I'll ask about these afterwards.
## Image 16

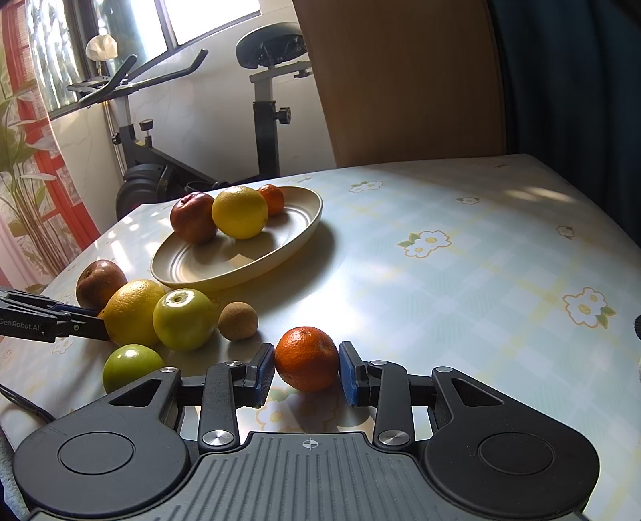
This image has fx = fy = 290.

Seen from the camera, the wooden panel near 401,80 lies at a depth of 0.389 metres.
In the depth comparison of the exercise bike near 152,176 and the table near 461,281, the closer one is the table.
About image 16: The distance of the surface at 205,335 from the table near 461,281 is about 0.186 metres.
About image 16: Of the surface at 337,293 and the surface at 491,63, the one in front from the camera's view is the surface at 337,293.
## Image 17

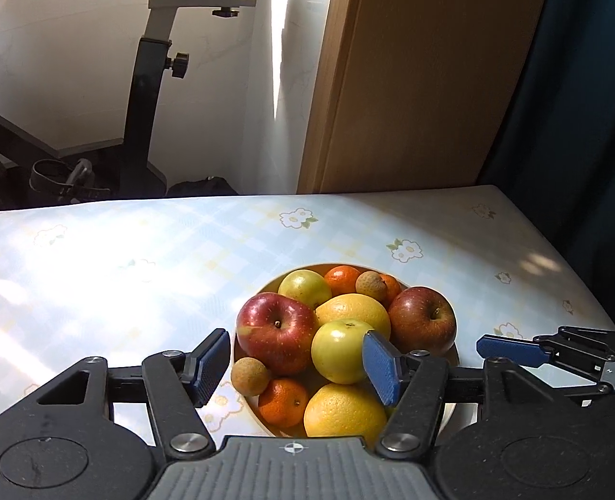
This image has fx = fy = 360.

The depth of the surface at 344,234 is 0.438 metres.
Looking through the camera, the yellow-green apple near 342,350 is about 0.228 metres away.
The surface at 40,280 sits 0.309 metres from the camera.
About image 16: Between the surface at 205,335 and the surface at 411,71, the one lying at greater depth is the surface at 411,71.
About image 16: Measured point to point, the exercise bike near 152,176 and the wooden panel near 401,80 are 0.952 metres apart.
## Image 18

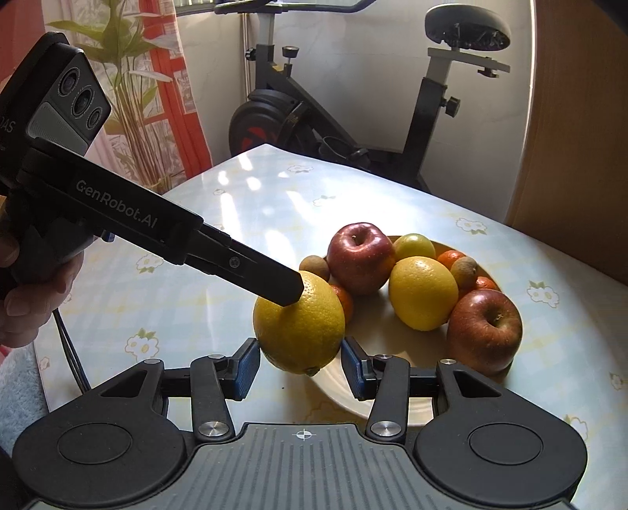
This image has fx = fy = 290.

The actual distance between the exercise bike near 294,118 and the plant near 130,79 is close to 0.540 metres.
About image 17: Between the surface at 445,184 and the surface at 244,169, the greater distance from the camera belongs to the surface at 244,169.
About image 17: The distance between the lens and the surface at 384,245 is 0.434 metres.
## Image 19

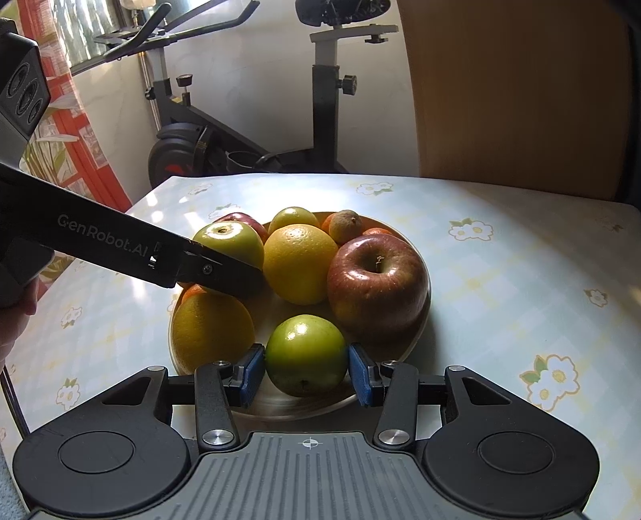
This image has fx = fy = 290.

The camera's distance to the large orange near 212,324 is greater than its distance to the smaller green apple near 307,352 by 0.047 metres.
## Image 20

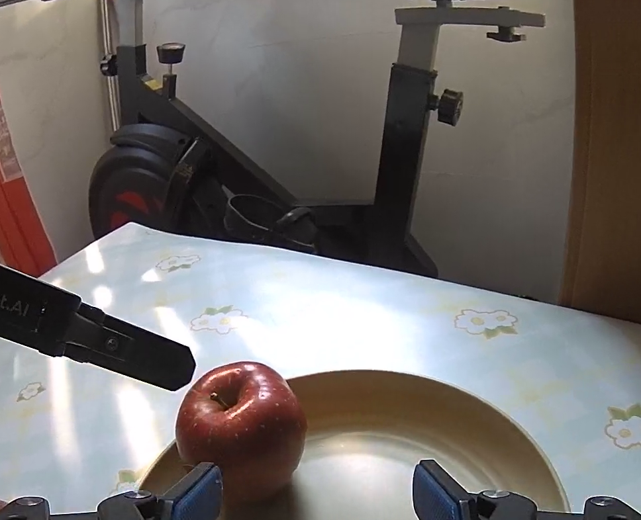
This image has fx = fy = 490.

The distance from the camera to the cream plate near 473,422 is 0.226 metres.
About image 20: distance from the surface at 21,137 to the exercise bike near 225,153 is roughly 0.618 metres
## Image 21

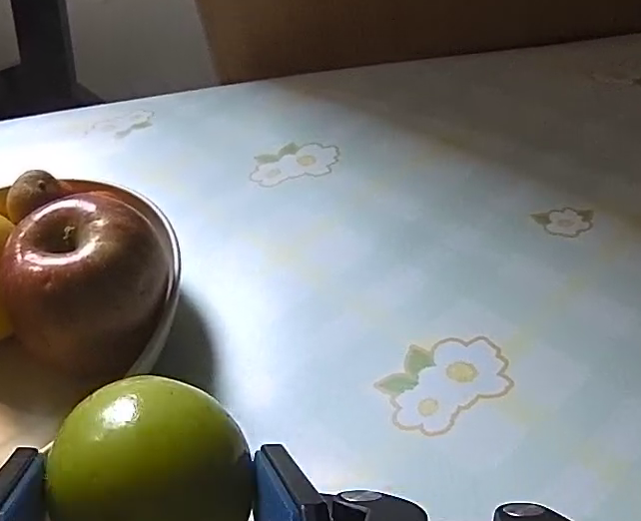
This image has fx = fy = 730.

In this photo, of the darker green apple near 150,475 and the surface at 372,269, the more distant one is the surface at 372,269.
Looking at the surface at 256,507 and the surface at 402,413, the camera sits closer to the surface at 256,507.
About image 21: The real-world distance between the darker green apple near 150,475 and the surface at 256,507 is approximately 0.023 metres.
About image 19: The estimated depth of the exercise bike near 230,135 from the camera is 0.834 metres.
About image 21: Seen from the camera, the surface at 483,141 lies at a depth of 0.368 metres.
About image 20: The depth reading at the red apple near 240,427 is 0.197 metres.
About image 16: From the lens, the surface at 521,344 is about 0.139 metres away.
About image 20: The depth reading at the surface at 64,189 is 1.211 metres.
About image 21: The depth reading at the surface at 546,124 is 0.372 metres.
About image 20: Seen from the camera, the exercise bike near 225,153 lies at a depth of 0.909 metres.
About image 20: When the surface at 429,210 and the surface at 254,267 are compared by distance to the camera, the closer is the surface at 254,267.
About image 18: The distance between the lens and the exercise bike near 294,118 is 0.865 metres.
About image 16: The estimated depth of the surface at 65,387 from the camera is 0.208 metres.
